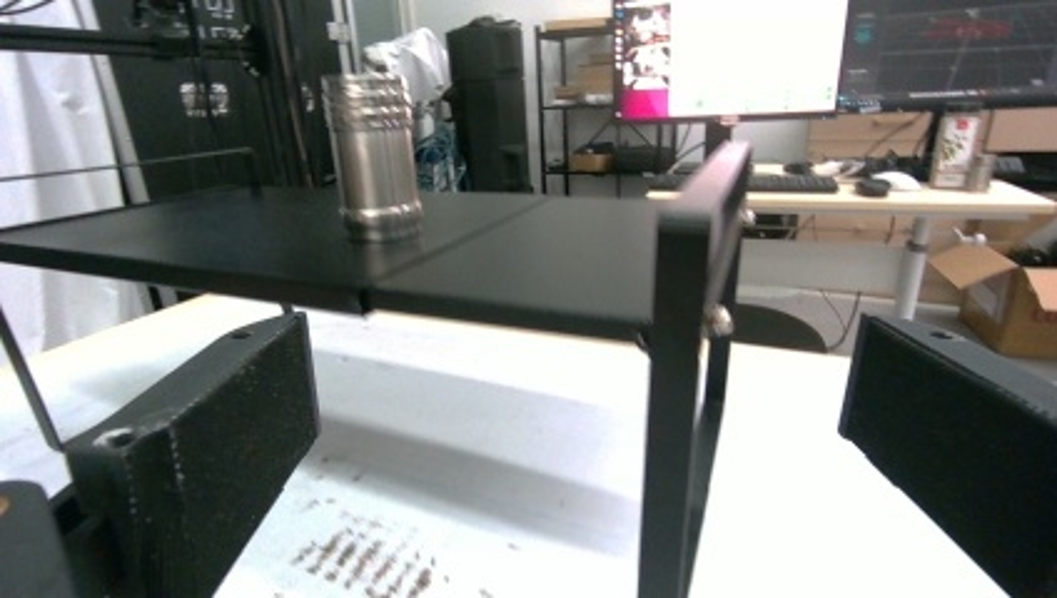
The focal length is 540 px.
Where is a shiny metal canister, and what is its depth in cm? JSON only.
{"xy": [365, 98], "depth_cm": 25.0}
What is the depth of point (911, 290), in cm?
149.3
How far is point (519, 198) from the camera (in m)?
0.38
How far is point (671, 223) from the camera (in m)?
0.15
